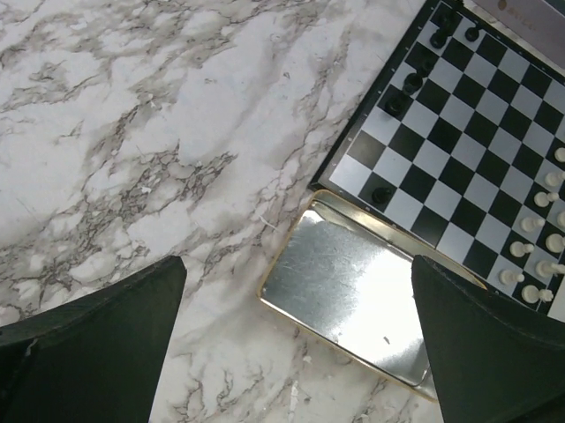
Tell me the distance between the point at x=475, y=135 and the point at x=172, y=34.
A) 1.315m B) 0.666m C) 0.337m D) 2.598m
C
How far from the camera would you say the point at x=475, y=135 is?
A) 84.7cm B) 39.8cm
B
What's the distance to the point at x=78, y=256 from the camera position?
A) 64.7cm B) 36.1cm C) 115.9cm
B
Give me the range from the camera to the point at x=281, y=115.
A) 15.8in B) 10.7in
A
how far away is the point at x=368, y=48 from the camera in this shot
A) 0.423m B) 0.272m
A
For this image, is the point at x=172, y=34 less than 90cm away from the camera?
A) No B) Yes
B
